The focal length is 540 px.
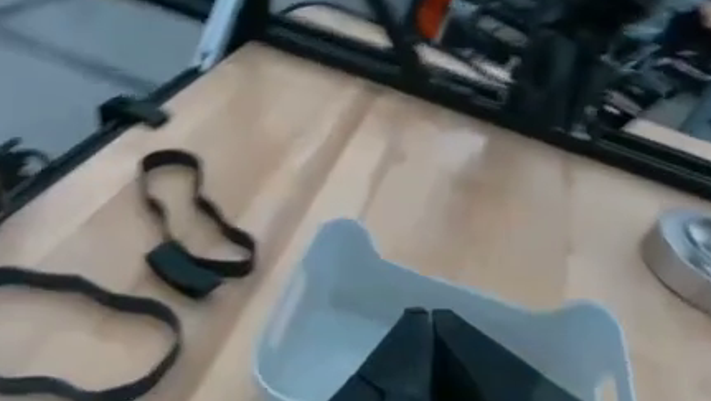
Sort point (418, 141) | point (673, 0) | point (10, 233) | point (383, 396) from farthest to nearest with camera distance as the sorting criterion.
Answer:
1. point (673, 0)
2. point (418, 141)
3. point (10, 233)
4. point (383, 396)

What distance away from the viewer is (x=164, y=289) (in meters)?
0.36

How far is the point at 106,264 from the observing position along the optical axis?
0.36 m

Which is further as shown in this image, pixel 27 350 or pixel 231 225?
pixel 231 225

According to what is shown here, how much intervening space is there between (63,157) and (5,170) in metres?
0.07

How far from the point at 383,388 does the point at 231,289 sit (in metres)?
0.32

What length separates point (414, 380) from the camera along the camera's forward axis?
7.1cm

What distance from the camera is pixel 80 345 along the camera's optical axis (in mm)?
314

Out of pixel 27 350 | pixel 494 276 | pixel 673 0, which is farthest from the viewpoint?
pixel 673 0

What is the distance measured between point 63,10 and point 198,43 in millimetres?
2230

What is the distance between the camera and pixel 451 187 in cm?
53.1

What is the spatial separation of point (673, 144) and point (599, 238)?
297 mm

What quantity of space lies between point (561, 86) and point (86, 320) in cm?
40.7

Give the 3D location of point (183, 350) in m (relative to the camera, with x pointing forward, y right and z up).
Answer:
(0.327, -0.106, -0.093)

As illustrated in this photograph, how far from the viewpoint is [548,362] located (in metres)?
0.34

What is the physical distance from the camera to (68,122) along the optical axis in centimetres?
181.7

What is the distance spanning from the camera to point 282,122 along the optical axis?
1.817 ft

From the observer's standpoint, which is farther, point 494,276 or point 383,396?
point 494,276

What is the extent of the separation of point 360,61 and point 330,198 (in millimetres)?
263

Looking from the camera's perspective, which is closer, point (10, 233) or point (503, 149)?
point (10, 233)

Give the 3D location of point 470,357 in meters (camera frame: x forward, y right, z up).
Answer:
(0.078, 0.017, -0.024)

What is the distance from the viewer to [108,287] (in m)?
0.35

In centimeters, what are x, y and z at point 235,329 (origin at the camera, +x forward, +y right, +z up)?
(34.7, -7.9, -8.5)
